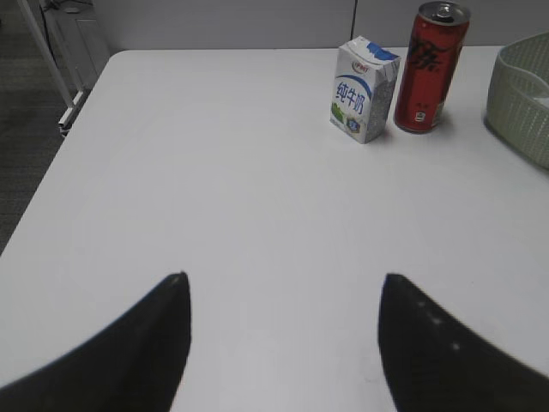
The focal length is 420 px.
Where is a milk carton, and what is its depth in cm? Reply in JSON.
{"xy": [366, 70], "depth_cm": 44.2}
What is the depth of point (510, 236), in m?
0.409
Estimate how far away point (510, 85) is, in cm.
45.9
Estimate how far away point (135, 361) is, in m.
0.080
